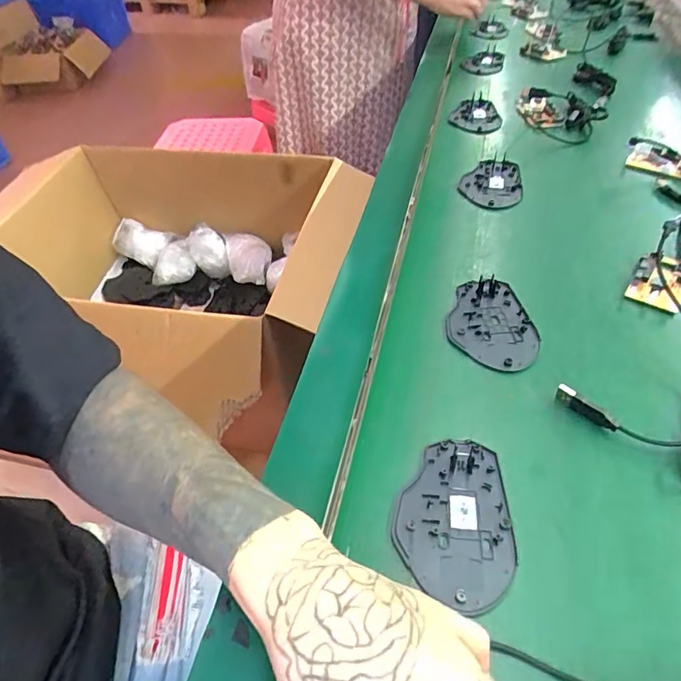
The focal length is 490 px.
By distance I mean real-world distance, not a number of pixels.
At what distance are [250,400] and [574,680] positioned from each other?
0.472 meters

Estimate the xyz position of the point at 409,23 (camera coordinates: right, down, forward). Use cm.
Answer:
(15.5, -71.4, 111.6)

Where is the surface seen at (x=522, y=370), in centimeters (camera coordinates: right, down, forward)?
(14.8, 2.4, 40.2)

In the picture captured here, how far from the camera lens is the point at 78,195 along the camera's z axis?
1.046 m

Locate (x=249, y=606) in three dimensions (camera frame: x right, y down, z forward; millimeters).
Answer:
(-43, 126, 233)

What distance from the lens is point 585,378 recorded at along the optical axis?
15.69 inches

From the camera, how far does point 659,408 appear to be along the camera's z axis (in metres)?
0.385

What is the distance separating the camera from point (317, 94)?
111.7 cm

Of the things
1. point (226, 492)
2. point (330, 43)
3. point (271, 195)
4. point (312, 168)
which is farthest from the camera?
point (330, 43)

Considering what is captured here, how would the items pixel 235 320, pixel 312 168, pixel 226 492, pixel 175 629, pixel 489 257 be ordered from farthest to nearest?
pixel 312 168
pixel 235 320
pixel 489 257
pixel 175 629
pixel 226 492

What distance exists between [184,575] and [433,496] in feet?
0.858

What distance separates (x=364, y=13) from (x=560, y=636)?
51.73 inches

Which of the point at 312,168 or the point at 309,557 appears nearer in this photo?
the point at 309,557

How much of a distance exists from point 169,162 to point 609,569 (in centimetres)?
94.6

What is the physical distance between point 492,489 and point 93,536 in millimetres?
364

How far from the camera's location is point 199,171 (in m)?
0.943

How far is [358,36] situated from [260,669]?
1216 millimetres

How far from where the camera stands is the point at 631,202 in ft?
1.943

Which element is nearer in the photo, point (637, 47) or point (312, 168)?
point (312, 168)

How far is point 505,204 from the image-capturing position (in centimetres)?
58.2

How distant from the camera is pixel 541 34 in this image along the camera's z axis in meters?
1.075

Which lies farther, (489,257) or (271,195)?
(271,195)

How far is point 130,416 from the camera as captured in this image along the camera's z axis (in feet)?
1.027
